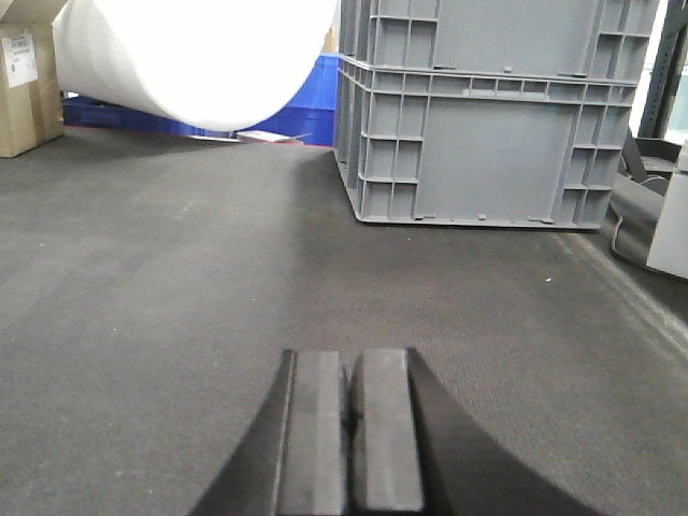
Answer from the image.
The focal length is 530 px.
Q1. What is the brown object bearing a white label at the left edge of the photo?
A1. It is a cardboard box.

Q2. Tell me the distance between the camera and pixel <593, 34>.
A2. 76.8 centimetres

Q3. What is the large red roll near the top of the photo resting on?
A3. The large roll is white, not red.

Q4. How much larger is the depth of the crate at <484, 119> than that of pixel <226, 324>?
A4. 27.2 centimetres

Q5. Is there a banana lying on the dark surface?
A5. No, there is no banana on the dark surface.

